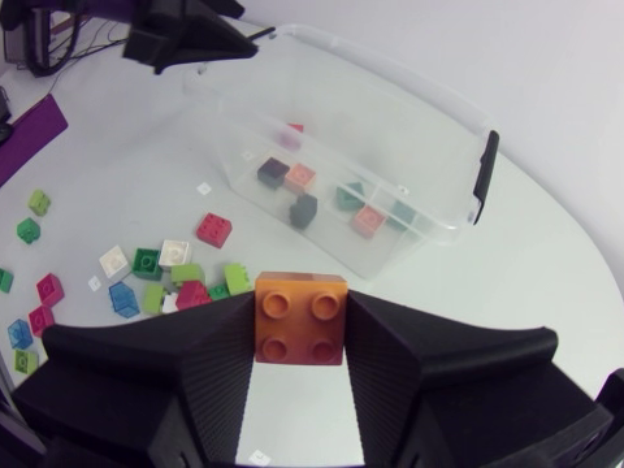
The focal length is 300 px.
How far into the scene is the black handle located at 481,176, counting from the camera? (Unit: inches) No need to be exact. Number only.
8
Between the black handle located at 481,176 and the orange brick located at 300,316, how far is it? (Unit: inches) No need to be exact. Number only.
7
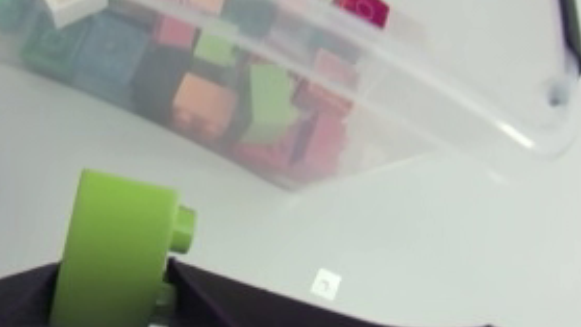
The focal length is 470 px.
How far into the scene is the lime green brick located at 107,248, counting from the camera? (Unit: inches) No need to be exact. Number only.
3
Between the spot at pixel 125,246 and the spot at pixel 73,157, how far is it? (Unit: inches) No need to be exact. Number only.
8
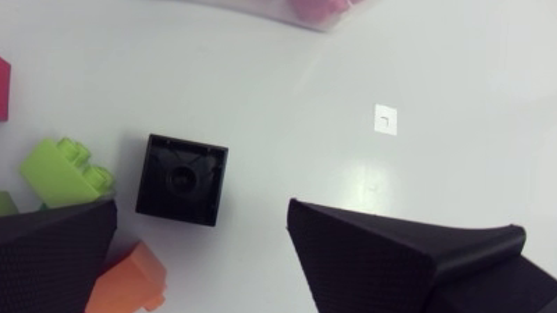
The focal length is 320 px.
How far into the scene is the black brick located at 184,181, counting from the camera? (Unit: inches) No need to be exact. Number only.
5
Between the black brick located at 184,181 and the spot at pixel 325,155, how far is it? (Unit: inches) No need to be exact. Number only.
3
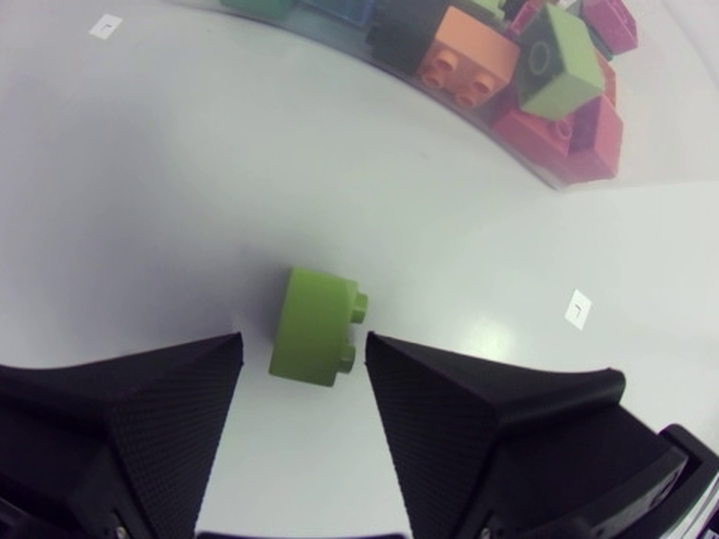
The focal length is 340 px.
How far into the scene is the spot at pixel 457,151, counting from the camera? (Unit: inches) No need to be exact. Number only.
5
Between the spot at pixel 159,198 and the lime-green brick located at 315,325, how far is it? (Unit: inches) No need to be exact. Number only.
3
